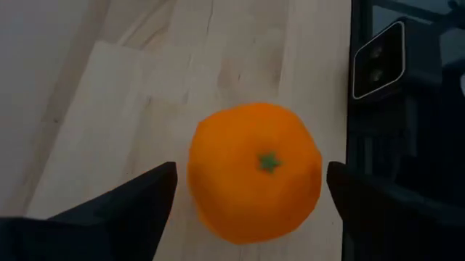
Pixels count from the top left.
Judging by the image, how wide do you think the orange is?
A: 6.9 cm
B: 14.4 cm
A

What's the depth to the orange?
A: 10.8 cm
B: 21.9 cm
A

